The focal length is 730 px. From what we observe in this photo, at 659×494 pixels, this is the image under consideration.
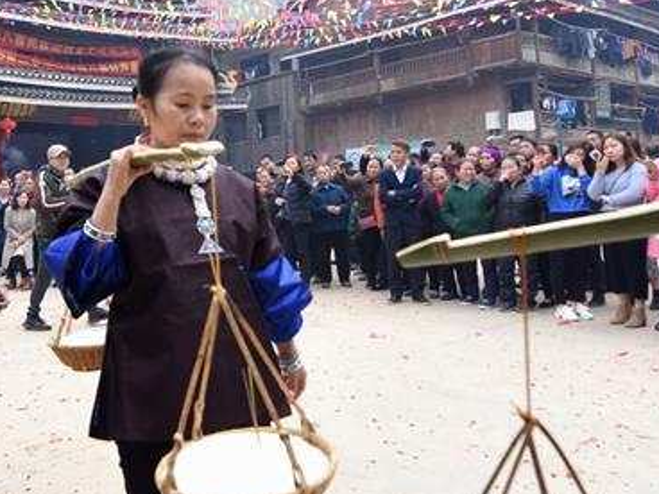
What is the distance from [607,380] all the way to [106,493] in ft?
11.4

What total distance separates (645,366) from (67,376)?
162 inches

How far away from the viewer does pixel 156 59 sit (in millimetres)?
1892

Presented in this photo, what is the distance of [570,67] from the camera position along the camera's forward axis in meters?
24.0

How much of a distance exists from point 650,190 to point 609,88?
20.7 m

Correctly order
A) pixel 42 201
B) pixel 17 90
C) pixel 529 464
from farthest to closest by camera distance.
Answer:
pixel 17 90 → pixel 42 201 → pixel 529 464

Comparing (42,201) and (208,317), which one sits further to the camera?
(42,201)

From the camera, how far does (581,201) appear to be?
7.87m

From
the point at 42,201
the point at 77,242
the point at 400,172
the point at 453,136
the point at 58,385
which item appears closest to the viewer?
the point at 77,242

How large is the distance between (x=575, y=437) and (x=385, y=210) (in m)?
5.10

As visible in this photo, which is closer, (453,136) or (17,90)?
(17,90)

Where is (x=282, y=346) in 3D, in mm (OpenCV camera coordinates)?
(-153, 287, 2186)

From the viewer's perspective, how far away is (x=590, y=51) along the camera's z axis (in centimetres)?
2436

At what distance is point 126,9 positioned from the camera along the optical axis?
23180 millimetres

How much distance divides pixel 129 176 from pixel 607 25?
87.2 ft

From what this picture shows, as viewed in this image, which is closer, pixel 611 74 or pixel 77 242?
pixel 77 242

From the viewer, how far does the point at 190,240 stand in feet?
6.23

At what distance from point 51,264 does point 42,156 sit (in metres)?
22.4

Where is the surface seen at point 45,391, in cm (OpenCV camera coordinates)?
(-201, 103, 495)

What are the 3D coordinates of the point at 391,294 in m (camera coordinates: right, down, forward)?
(0.63, 0.53, 8.90)

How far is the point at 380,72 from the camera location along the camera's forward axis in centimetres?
2481

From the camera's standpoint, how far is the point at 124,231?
6.07ft

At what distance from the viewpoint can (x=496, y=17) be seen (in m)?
21.8
